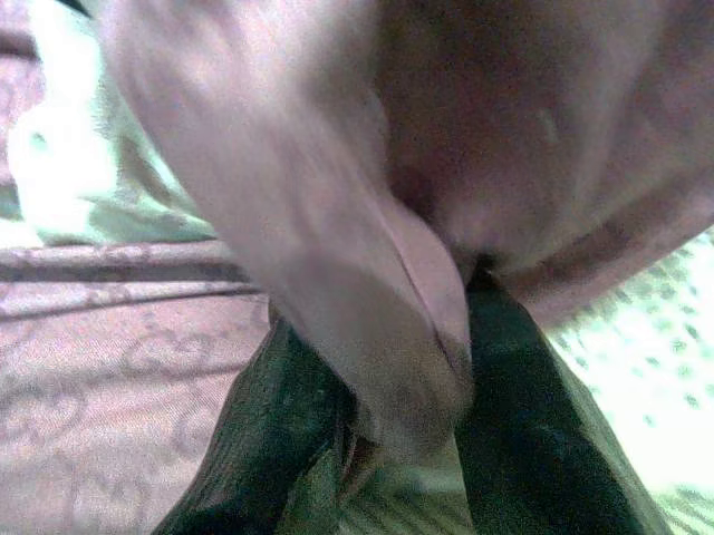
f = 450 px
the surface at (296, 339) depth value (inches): 2.5
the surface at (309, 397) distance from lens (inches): 2.4
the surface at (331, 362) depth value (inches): 2.5
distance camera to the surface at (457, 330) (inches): 2.5
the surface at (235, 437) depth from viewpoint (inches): 2.3
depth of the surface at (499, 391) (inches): 2.4
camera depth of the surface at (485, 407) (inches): 2.4
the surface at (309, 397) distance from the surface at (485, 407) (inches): 0.9
